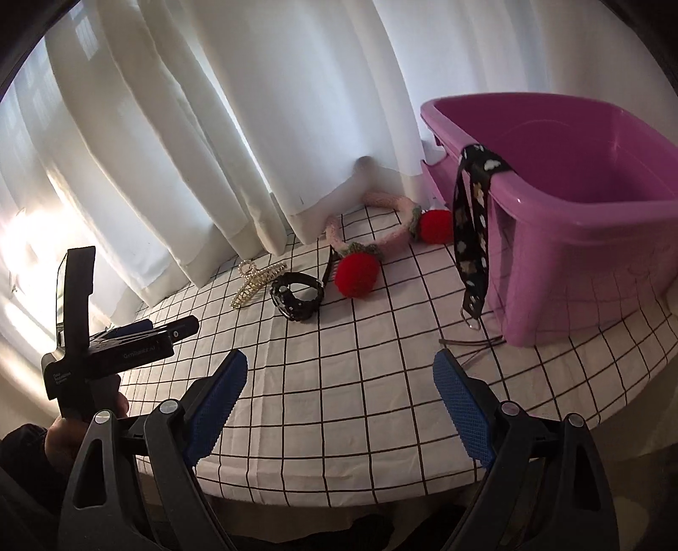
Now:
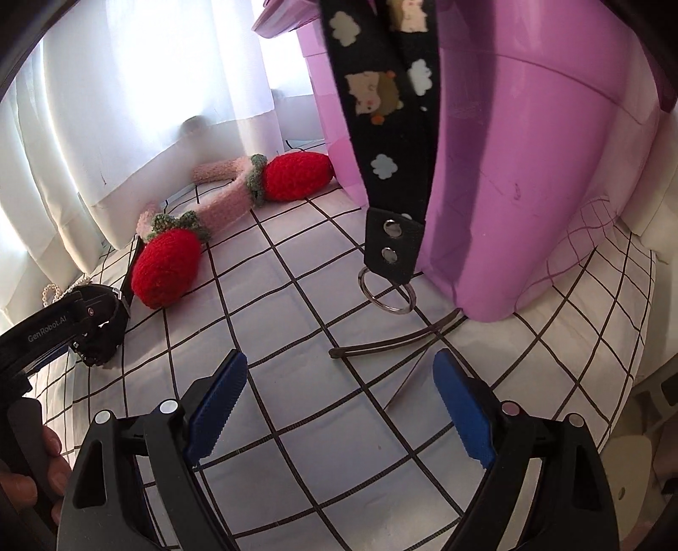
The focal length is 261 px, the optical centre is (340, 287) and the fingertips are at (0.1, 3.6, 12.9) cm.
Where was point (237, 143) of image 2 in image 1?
[399, 186]
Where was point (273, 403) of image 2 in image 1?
[408, 356]
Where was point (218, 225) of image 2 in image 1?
[389, 252]
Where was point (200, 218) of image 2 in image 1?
[379, 248]
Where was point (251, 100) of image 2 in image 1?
[411, 163]
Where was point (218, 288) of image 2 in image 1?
[388, 293]
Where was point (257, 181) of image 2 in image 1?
[415, 228]
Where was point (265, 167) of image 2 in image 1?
[421, 217]
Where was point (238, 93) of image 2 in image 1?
[402, 157]
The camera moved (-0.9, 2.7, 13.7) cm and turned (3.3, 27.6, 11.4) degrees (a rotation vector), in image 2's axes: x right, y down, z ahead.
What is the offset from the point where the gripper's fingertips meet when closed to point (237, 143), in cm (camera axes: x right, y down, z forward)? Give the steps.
Match in image 1: (399, 186)
Lens distortion: too large to triangulate
Estimated depth ≈ 23.8 cm
Right of the camera ≈ -11.2 cm
Down from the camera ≈ -15.7 cm
From the fingertips = (right, down, depth) − fingertips = (-11.2, -15.7, 23.8) − (0.1, 3.6, 12.9) = (-11.3, -19.3, 10.9) cm
Between the fingers? no
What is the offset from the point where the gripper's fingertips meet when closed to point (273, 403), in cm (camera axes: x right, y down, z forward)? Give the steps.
Match in image 1: (408, 356)
Lens distortion: too large to triangulate
Estimated depth ≈ 10.2 cm
Right of the camera ≈ -2.9 cm
Down from the camera ≈ 5.0 cm
From the fingertips = (right, down, depth) − fingertips = (-2.9, 5.0, 10.2) − (0.1, 3.6, 12.9) = (-3.0, 1.4, -2.7) cm
Between the fingers? maybe
